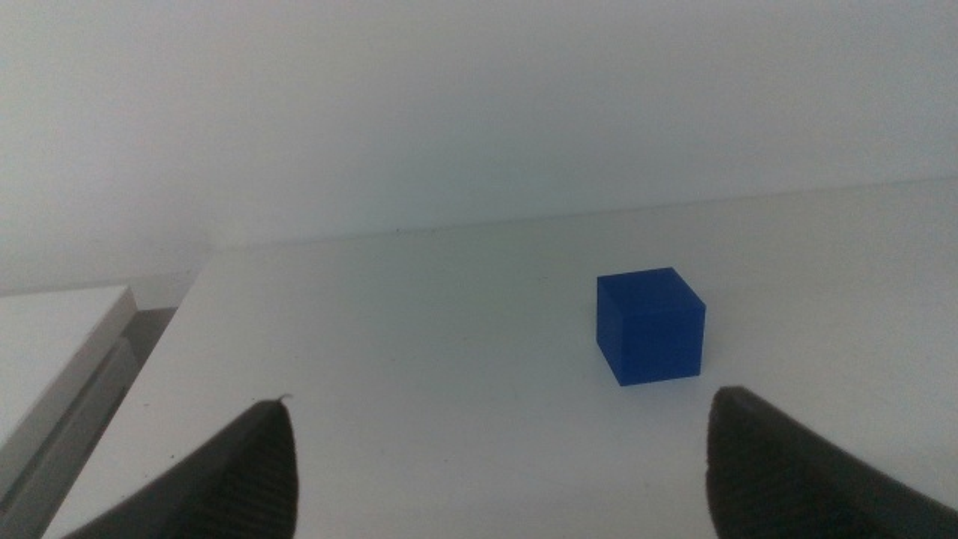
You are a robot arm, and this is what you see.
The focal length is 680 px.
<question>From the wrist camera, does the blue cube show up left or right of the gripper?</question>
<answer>Right</answer>
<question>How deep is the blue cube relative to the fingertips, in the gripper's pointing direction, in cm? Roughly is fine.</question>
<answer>25 centimetres</answer>
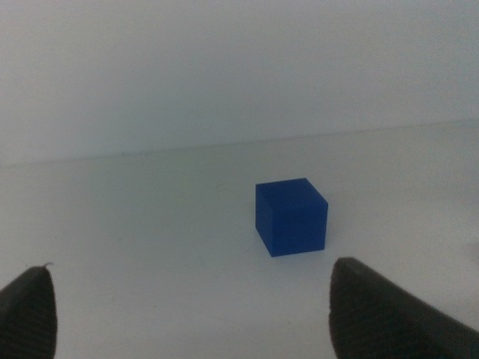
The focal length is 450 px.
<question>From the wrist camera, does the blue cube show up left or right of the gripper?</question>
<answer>Right</answer>
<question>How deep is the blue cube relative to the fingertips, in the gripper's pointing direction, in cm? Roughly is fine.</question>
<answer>25 centimetres</answer>
